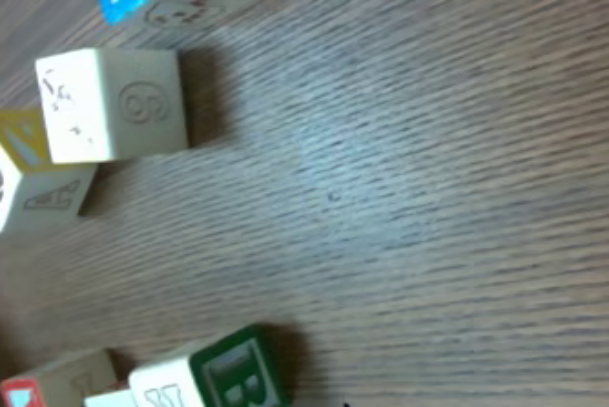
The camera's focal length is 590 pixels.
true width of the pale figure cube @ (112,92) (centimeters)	3.8
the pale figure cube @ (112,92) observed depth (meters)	0.159
